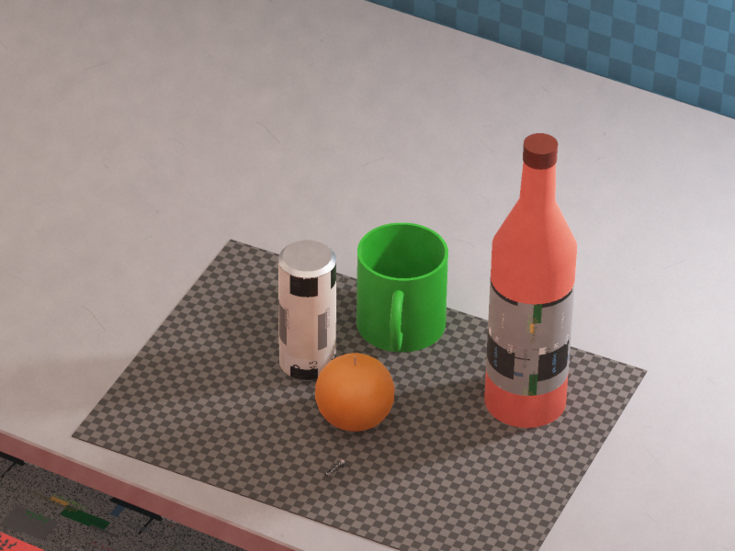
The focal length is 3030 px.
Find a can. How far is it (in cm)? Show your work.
Location: (307, 309)
Endpoints: (278, 310), (335, 310)
Apparent size = 335 - 278 = 57 px
True size: about 5.2 cm
Distance from the camera = focal length * true size / apparent size = 3030 * 5.2 / 57 = 276.4 cm
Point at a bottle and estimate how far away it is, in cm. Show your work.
Location: (531, 298)
Endpoints: (491, 278), (574, 282)
Apparent size = sqrt((574 - 491)^2 + (282 - 278)^2) = 83 px
True size: about 7.5 cm
Distance from the camera = focal length * true size / apparent size = 3030 * 7.5 / 83 = 273.8 cm
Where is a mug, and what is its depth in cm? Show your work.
Location: (401, 286)
Endpoints: (400, 352), (403, 222)
Apparent size = sqrt((403 - 400)^2 + (352 - 222)^2) = 130 px
True size: about 12.3 cm
Distance from the camera = focal length * true size / apparent size = 3030 * 12.3 / 130 = 286.7 cm
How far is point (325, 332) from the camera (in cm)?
280.4
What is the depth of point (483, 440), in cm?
278.1
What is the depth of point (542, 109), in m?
3.170
